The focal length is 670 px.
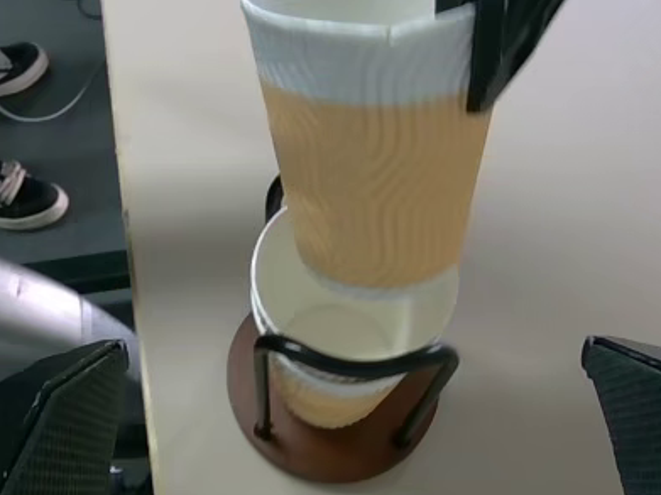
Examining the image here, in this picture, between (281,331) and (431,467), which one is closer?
(281,331)

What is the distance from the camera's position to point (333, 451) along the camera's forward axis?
0.314m

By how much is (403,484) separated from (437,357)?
0.370 feet

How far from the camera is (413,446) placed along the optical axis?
318 mm

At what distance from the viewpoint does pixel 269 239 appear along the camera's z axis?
251 mm

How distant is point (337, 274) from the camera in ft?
0.711

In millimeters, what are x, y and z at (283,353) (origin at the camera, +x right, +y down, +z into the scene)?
(-16, 36, 225)

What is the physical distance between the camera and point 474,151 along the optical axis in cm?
18.9

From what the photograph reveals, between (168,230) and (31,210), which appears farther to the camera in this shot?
(31,210)

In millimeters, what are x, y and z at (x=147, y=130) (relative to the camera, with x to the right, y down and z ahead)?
(-113, -71, 409)

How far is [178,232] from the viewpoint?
0.371 metres

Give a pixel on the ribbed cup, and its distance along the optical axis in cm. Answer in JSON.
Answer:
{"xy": [377, 157], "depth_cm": 17.7}

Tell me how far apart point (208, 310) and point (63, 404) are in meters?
0.276

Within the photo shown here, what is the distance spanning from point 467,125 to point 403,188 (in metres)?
0.023

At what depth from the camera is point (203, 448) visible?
311 millimetres

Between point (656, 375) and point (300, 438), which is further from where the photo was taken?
point (300, 438)

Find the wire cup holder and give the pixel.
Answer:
(332, 428)

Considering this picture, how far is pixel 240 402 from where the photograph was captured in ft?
1.062

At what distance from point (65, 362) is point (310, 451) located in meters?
0.244
